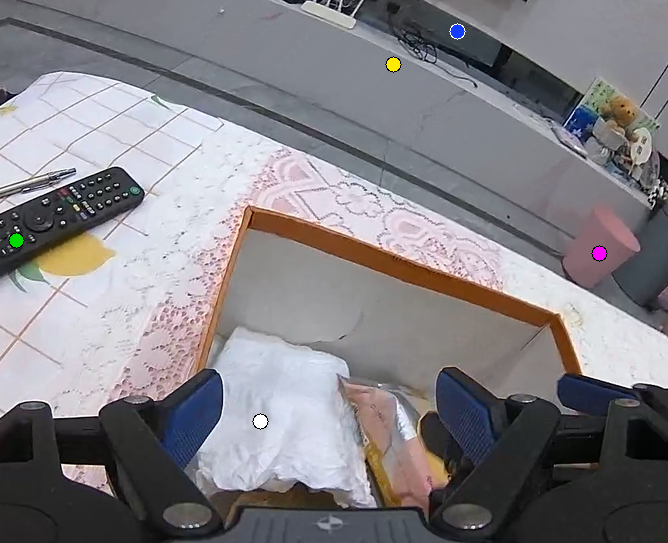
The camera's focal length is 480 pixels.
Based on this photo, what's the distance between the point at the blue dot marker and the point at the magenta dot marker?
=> about 38.2 in
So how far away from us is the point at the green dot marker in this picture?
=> about 10.7 in
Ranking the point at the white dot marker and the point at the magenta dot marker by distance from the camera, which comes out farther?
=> the point at the magenta dot marker
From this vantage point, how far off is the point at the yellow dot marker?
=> about 58.8 in
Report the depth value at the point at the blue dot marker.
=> about 63.7 in
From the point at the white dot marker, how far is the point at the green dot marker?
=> about 8.1 in
